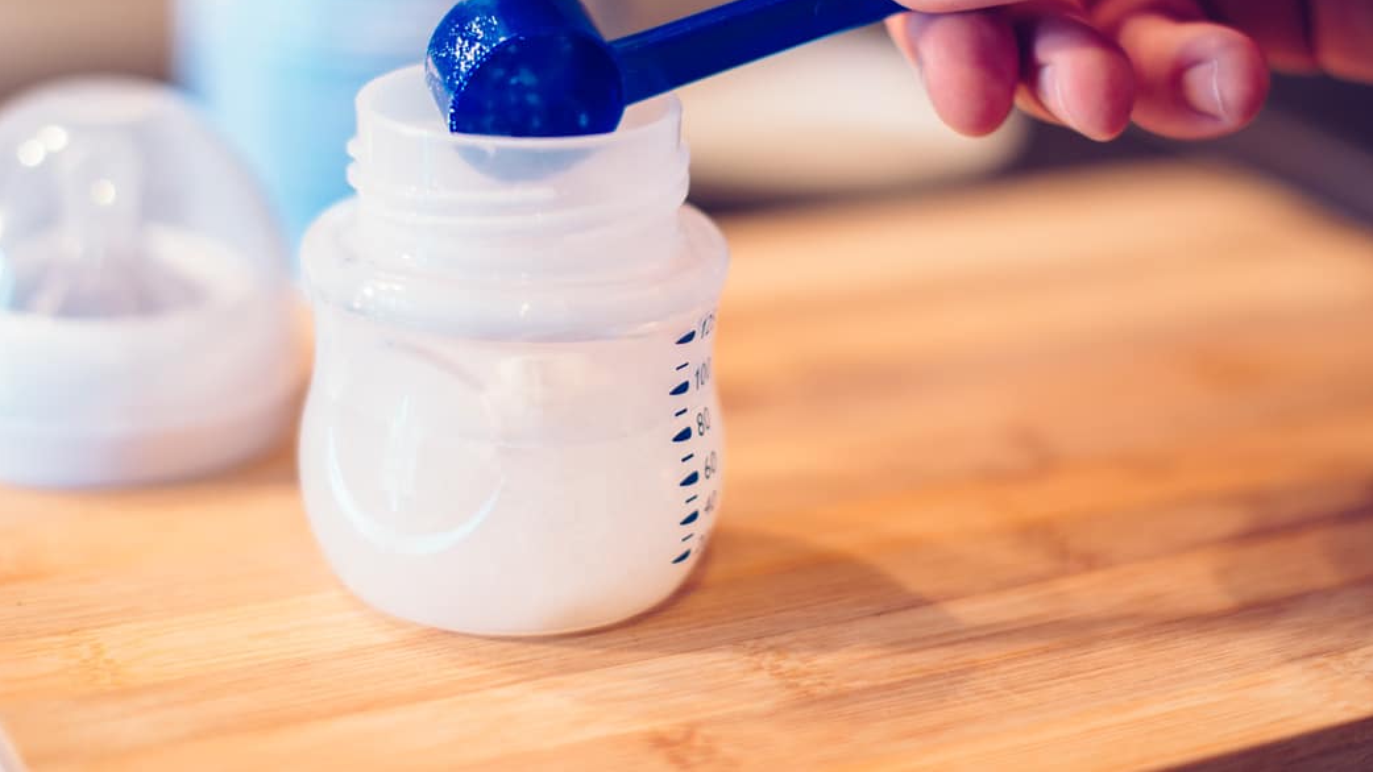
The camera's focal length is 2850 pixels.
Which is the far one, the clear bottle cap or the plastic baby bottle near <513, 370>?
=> The clear bottle cap
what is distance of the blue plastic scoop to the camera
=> Around 0.483 m
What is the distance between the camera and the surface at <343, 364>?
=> Around 0.500 m
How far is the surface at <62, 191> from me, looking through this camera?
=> Around 0.561 m
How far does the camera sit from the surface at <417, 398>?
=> Around 0.488 m
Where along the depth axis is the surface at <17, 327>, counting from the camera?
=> Around 0.539 m
